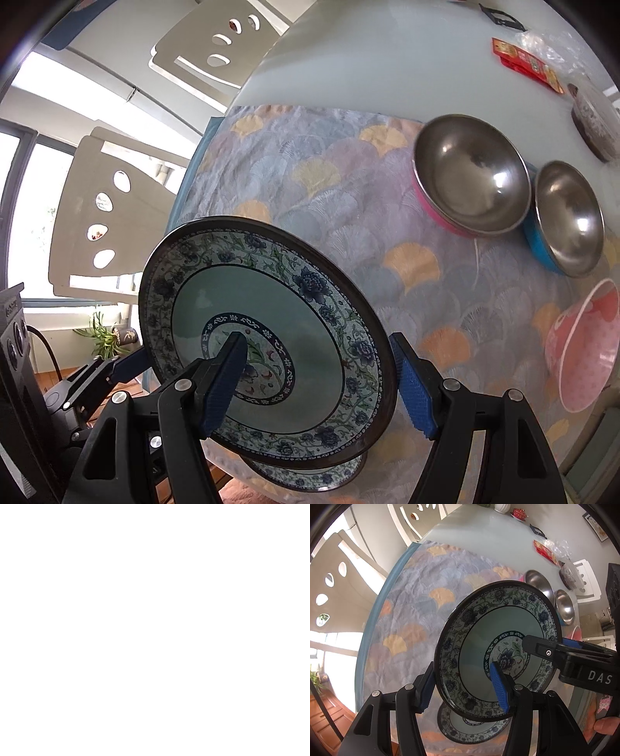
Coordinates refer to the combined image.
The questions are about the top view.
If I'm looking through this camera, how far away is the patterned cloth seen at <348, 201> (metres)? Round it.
approximately 0.27 metres
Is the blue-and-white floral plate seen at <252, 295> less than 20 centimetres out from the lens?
yes
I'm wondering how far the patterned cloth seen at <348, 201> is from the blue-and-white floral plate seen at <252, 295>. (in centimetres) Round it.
approximately 19 centimetres
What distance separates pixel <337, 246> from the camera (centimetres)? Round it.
approximately 27 centimetres
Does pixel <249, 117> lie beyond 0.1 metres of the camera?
yes
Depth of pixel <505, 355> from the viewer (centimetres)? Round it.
approximately 19 centimetres
